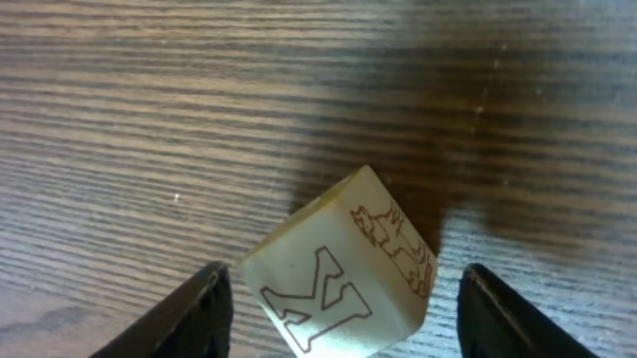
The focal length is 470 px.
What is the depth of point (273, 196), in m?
0.13
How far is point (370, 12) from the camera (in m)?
0.11
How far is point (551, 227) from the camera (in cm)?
10.7
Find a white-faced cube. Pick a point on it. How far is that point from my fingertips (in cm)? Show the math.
Where the fingertips would meet: pixel (341, 290), depth ≈ 9.5 cm
White-faced cube: pixel (338, 272), depth ≈ 9.2 cm
Forward = object depth - fingertip depth = 9.2 - 9.5 = -0.3 cm
Right of the fingertips ≈ 0.0 cm
Down from the fingertips ≈ -0.5 cm
Total distance = √(forward² + right² + down²) = √((-0.3)² + 0.0² + (-0.5)²) = 0.6 cm
